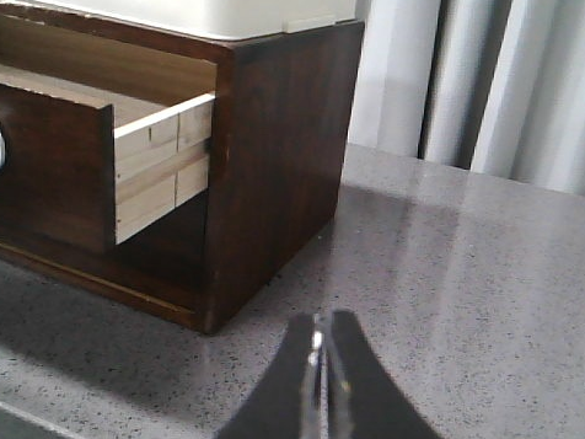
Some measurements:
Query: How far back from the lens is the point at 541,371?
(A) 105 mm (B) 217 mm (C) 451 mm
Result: C
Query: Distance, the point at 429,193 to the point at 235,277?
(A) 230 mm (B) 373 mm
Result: B
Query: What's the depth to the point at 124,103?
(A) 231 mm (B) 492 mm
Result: B
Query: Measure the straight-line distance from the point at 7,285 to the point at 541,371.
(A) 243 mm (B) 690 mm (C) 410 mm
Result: C
